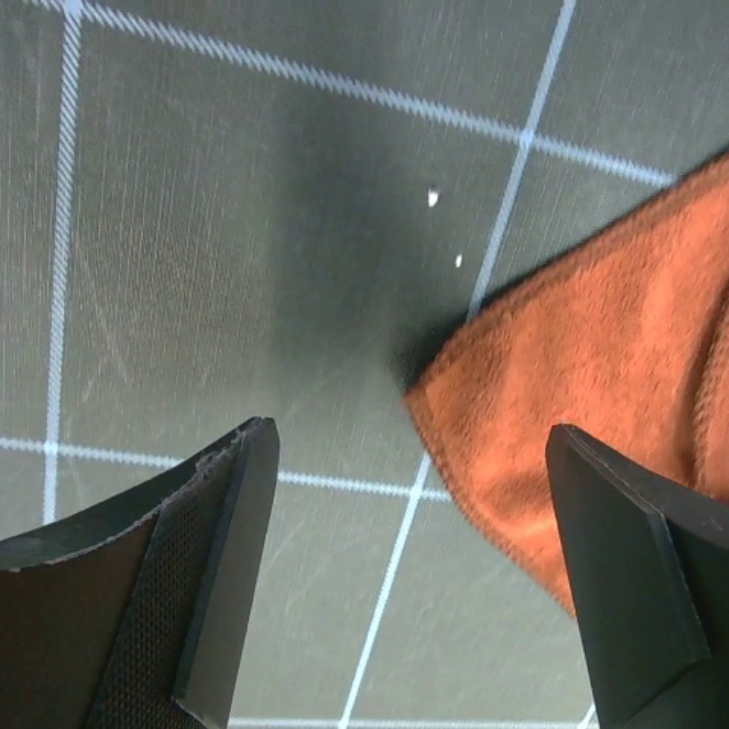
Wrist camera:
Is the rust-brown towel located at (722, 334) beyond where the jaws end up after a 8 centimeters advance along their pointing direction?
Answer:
no
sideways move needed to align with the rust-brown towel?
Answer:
right by 9.1 centimeters
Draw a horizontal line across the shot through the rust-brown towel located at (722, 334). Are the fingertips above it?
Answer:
no
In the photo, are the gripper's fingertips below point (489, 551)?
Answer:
no
